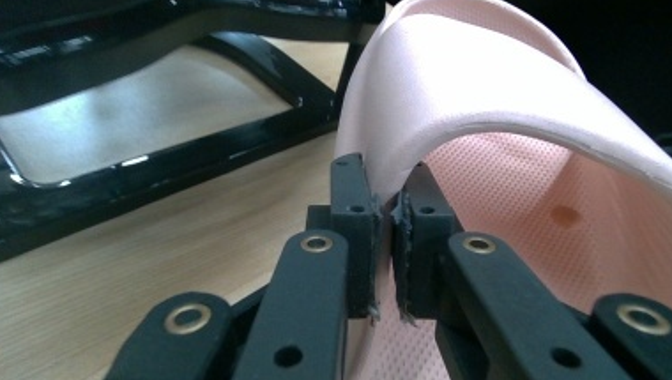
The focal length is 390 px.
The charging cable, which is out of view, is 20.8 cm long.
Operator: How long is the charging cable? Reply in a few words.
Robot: 20.8 cm
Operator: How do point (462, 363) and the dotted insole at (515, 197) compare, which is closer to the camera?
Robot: point (462, 363)
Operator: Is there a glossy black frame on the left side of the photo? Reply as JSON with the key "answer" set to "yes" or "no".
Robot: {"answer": "yes"}
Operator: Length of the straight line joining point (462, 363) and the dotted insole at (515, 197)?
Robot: about 5.6 inches
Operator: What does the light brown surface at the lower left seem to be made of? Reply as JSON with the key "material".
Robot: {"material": "wood"}
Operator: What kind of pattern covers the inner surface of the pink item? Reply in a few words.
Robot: small dots
